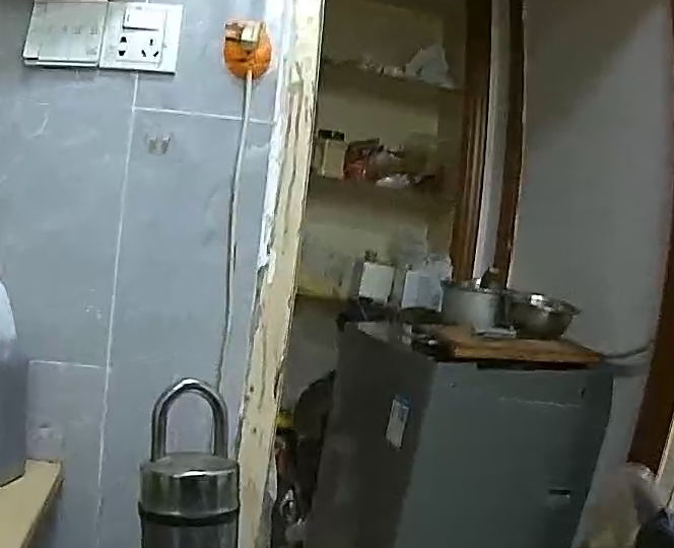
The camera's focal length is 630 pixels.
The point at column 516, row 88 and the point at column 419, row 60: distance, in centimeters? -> 34 centimeters
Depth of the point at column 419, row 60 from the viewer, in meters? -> 2.07 meters
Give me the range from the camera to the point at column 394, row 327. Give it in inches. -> 61 inches
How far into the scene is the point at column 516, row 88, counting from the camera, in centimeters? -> 196 centimeters
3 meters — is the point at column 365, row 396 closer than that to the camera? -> Yes
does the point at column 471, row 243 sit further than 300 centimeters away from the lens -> No
